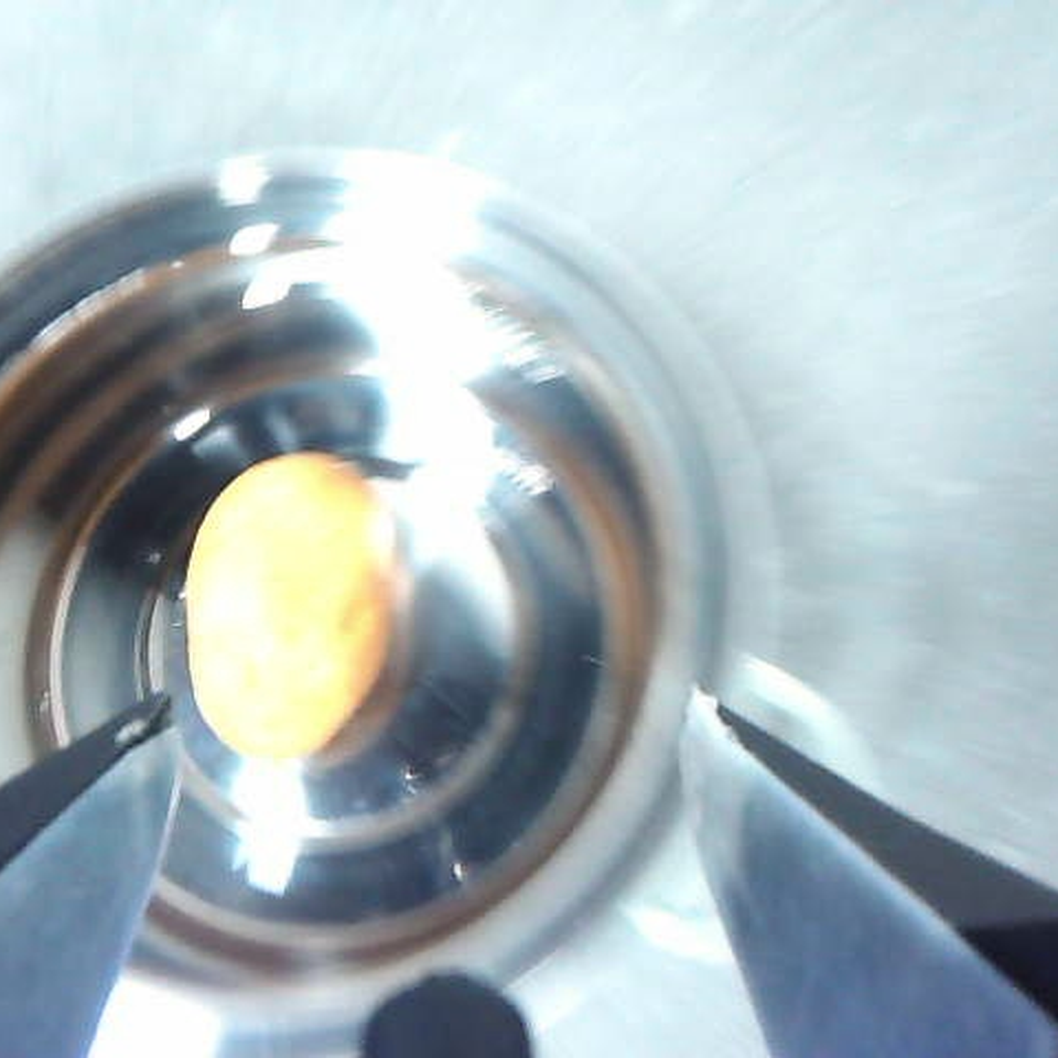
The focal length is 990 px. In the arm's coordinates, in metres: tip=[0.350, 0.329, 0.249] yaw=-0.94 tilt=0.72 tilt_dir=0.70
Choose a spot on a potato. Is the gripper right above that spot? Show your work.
Potato: at (294, 602)
Spot straight below the gripper: (463, 818)
Error right in the image: about -0.044 m
Error up in the image: about 0.050 m
Image right, in the arm's axes = (cos(yaw), sin(yaw)) = (cos(-0.94), sin(-0.94)) = (0.590, -0.808)
Image up, in the arm's axes = (-sin(yaw), cos(yaw)) = (0.808, 0.590)
Move = error right * image right + error up * image up = -0.044 * (0.590, -0.808) + 0.050 * (0.808, 0.590) = (0.014, 0.065) m
Goal = tip + move = (0.350, 0.329) + (0.014, 0.065) = (0.364, 0.394) m
Distance to move = sqrt(0.014^2 + 0.065^2) = 0.066 m
Lined up (within 0.02 m)? 0.066 >= 0.02, so no
